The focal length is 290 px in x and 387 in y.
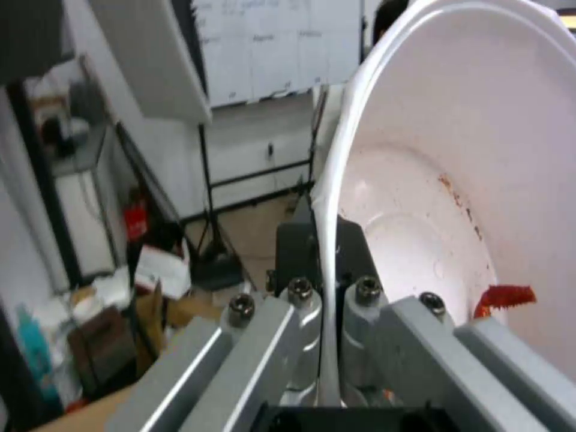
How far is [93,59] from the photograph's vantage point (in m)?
2.197

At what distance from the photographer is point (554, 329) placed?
19.6 cm

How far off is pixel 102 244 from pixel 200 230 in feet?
4.102

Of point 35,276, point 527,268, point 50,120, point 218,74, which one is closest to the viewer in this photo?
point 527,268

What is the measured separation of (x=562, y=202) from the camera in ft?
0.632

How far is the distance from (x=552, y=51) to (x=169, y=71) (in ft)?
4.618

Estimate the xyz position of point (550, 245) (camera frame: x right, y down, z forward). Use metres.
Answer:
(0.182, 0.015, 0.201)

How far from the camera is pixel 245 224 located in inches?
110.51

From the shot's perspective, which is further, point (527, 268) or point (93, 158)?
point (93, 158)

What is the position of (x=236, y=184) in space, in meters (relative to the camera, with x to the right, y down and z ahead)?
(-0.519, -0.246, 2.953)

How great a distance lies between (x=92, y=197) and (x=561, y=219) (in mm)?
1757

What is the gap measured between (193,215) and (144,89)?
1451mm

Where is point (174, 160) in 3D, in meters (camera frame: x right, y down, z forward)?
(-1.026, -0.383, 2.641)

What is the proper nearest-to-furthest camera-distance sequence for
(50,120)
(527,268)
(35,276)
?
(527,268) → (35,276) → (50,120)

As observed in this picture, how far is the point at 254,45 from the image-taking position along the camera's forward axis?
2.561 meters

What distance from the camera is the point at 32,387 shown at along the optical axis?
0.630 m

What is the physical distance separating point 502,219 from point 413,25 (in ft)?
0.466

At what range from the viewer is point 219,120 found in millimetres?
2704

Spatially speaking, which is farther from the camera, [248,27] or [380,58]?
[248,27]

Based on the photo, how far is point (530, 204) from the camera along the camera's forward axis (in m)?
0.206

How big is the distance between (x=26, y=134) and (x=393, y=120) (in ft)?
3.816

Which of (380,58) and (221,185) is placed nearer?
(380,58)

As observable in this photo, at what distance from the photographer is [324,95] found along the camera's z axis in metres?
2.075
